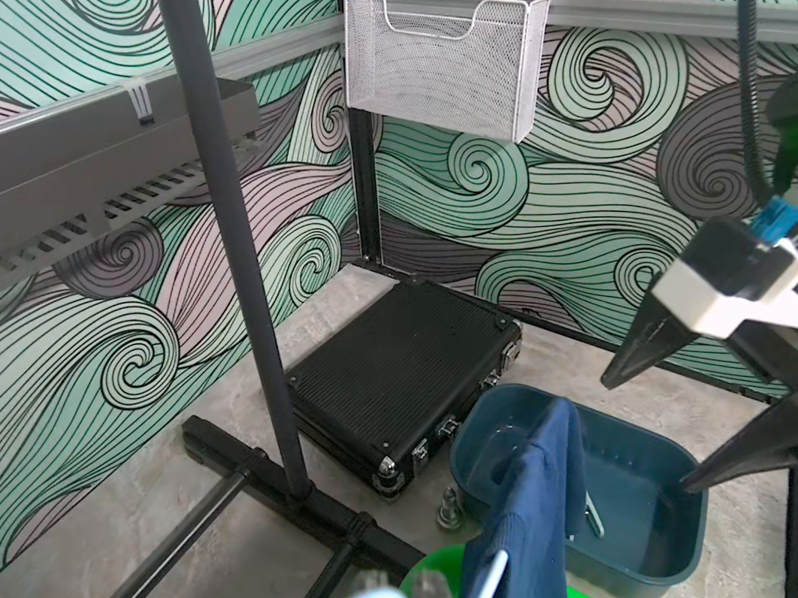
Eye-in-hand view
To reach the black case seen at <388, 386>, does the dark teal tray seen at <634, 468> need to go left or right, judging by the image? Left
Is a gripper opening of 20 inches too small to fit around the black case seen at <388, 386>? No
